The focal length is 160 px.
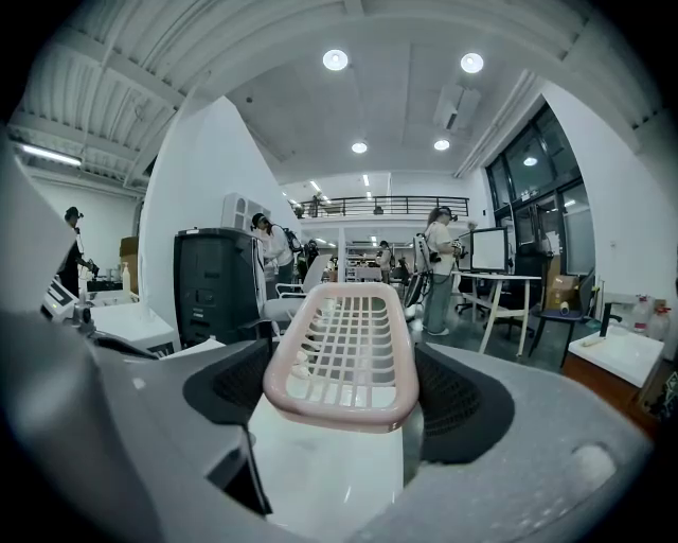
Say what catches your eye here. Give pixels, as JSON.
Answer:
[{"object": "basket", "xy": [344, 354]}]

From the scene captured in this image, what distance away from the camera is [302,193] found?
628.6 cm

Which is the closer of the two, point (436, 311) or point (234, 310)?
point (234, 310)

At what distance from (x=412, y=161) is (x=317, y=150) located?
3.47m

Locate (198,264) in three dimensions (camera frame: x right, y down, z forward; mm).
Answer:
(-966, -26, 893)

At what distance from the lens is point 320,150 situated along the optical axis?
4.90 metres

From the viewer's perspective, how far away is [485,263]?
124.7 cm

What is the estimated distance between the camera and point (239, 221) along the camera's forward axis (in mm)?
2187

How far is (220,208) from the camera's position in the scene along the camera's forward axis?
2.03 m

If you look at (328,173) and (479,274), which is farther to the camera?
(328,173)

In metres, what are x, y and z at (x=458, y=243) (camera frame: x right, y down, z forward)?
(1.294, -0.271, 1.492)

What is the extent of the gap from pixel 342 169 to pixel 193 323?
6.51 meters

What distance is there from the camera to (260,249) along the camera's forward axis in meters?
1.34

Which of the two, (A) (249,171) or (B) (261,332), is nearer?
(B) (261,332)

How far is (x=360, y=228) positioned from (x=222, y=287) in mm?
5110

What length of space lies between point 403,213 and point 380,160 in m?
2.14

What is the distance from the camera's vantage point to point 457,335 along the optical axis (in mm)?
1483

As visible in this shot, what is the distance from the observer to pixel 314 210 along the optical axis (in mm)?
6134
